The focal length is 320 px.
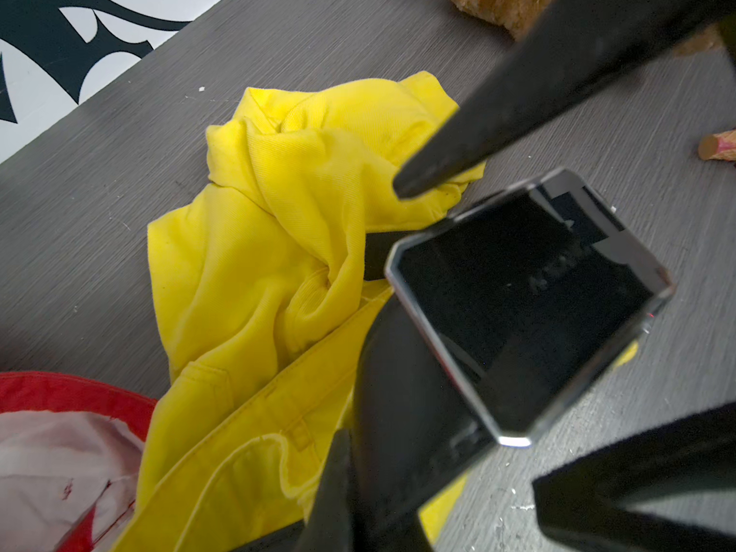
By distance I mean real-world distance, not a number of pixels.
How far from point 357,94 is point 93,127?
33.0 cm

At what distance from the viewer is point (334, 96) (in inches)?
10.38

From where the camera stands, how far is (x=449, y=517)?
222mm

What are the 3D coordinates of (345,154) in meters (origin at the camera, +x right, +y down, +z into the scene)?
(-0.015, -0.074, 0.209)

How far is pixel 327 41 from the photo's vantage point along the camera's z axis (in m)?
0.405

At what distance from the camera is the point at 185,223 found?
0.241 meters

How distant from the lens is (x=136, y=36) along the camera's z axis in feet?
1.304

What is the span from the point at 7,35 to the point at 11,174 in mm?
131

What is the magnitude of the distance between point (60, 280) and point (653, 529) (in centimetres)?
41.0

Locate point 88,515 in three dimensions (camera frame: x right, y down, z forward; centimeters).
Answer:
(-17.5, 14.0, 20.0)

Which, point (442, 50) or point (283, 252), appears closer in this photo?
point (283, 252)

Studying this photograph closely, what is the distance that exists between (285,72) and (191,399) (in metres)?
0.362

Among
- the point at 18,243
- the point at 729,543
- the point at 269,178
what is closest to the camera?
the point at 729,543

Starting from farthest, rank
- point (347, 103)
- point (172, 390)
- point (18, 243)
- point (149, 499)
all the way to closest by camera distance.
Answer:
point (18, 243) → point (347, 103) → point (172, 390) → point (149, 499)

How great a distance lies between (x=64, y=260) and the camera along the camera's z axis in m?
0.298

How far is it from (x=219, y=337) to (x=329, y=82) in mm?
307

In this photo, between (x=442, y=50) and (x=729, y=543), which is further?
(x=442, y=50)

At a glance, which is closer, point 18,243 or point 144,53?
point 18,243

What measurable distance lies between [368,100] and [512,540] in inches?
12.18

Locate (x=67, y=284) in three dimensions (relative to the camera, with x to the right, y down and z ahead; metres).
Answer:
(-0.277, 0.007, 0.289)

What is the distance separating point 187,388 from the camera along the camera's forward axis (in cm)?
18.0

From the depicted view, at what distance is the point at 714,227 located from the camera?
0.298m

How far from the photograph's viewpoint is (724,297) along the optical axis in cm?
27.6
